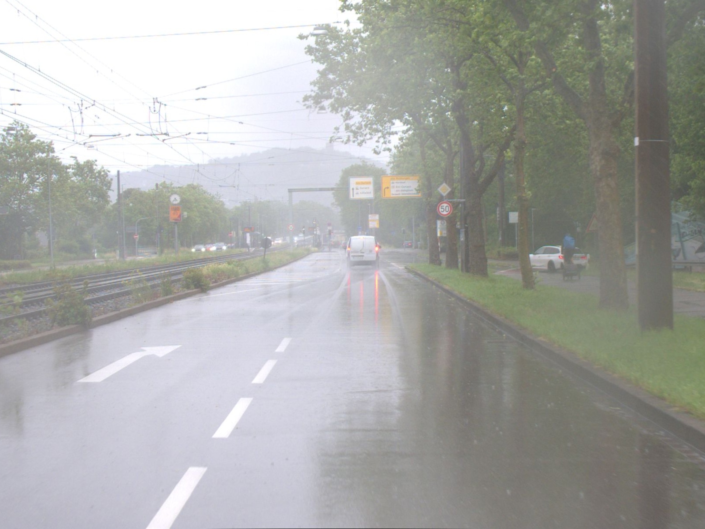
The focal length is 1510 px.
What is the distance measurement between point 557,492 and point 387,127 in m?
63.9

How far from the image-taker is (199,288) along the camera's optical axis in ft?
135

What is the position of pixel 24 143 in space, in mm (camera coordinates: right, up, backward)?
(-4109, 1503, -18813)

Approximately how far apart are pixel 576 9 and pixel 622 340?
342 inches

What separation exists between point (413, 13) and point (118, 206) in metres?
21.1

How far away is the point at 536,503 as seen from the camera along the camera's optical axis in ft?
28.8

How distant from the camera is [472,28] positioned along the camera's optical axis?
39003 millimetres

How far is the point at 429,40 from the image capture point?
4520 cm

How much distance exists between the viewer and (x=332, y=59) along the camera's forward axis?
211 ft

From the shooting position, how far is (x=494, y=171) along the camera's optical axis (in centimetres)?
5104

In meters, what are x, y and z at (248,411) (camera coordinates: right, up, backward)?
(-0.91, -1.27, -13.13)

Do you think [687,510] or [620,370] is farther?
[620,370]

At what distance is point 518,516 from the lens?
8.31 m

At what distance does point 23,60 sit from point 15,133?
0.91 meters

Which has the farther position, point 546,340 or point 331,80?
point 331,80

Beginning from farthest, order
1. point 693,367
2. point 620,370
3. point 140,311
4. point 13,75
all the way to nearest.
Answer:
point 140,311 → point 13,75 → point 620,370 → point 693,367

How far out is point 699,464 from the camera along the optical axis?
9034mm

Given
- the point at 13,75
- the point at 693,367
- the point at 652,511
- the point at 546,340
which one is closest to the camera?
the point at 652,511

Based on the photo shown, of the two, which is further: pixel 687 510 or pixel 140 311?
pixel 140 311

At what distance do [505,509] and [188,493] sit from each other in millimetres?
1929

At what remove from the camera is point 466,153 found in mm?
62462

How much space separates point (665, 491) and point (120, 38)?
11.6 meters

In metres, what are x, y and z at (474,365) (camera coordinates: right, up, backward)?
(4.85, -3.97, -59.98)
